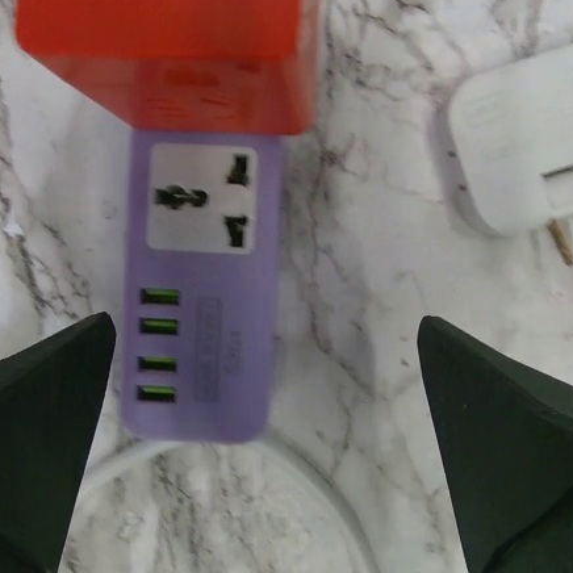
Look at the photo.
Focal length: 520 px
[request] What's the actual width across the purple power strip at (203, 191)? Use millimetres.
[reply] ~48 millimetres
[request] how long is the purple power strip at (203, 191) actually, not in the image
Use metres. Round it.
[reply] ~0.10 metres
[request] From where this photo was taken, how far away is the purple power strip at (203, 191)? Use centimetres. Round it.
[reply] ~16 centimetres
